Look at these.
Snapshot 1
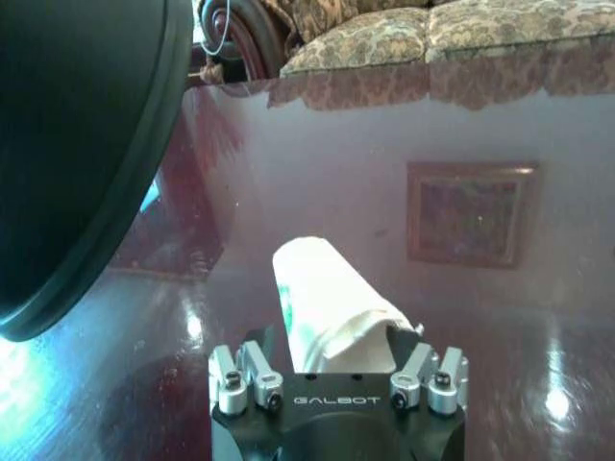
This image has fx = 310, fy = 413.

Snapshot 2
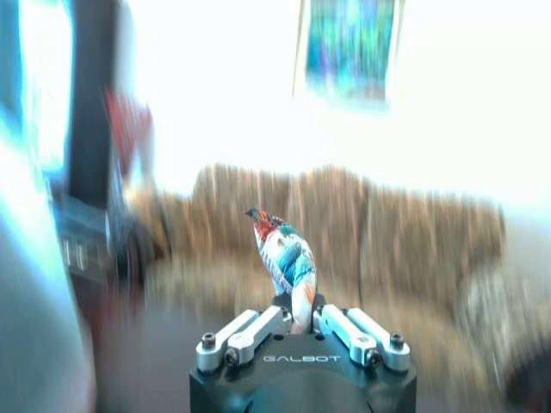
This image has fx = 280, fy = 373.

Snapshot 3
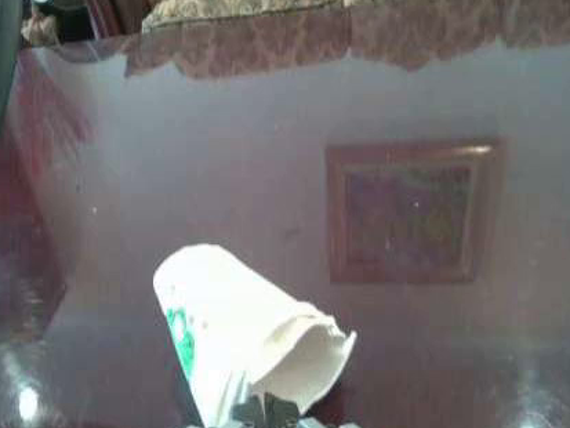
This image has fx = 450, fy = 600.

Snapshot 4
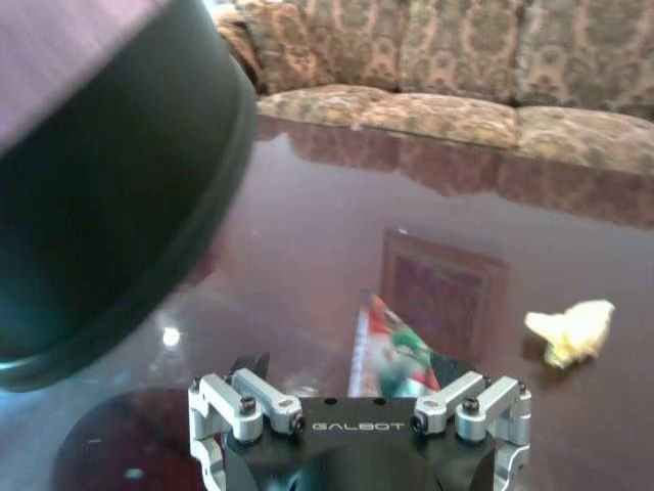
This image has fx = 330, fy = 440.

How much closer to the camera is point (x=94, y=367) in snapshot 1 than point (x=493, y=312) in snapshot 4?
7.8cm.

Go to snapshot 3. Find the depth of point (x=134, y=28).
124.3cm.

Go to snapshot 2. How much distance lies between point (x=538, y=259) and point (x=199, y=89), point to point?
262.1cm.

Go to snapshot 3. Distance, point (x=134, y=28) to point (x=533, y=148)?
108.2cm.

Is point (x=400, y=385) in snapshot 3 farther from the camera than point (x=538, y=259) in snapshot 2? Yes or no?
No.

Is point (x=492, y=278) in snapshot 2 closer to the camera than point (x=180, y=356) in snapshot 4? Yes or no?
No.

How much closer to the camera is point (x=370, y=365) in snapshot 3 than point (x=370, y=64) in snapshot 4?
145.7cm.

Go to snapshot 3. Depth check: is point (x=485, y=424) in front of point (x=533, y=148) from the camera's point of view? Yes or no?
Yes.

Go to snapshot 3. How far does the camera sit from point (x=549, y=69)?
55.9cm.

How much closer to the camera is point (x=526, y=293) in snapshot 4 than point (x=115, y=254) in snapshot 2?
117.7cm.

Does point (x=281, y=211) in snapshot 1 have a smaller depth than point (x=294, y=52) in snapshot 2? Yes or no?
Yes.

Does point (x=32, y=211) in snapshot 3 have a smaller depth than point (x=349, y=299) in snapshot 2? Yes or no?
Yes.

